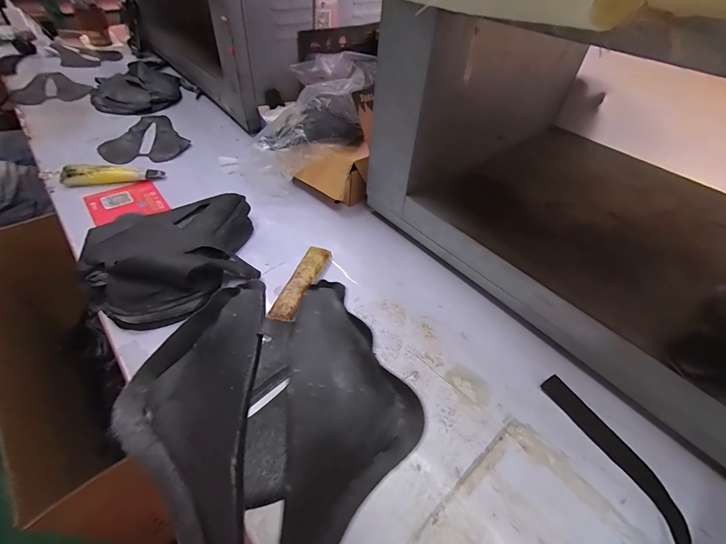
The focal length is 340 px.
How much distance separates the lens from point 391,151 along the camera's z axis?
0.553 meters

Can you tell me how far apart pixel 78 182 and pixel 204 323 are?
2.174ft

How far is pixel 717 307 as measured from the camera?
42.1 centimetres

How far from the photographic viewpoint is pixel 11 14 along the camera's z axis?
3.397 ft

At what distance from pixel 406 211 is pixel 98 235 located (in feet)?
1.589

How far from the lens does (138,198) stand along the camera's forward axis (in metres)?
0.672

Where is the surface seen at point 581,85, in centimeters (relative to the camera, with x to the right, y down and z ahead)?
(48.1, -41.1, 75.8)

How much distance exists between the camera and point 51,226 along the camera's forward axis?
983mm

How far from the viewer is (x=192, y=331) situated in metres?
0.223

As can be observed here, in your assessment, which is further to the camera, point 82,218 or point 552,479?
point 82,218

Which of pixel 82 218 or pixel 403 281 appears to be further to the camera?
pixel 82 218

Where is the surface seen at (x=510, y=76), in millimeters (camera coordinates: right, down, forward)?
(253, -335, 590)

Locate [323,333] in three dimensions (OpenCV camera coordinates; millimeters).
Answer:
(-24, 36, 204)

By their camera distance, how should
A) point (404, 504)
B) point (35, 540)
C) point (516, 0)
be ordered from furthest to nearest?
point (35, 540) → point (404, 504) → point (516, 0)

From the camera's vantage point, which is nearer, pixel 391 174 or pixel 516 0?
pixel 516 0

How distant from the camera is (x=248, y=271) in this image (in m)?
0.510

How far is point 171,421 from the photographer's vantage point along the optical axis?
199mm

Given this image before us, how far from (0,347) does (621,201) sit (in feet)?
5.571

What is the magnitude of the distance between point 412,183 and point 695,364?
0.419 metres

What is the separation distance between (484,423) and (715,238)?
505 millimetres

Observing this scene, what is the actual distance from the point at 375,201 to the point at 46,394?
122.6cm

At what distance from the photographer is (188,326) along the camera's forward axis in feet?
0.735

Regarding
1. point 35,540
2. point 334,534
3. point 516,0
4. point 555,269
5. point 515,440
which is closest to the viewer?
point 334,534
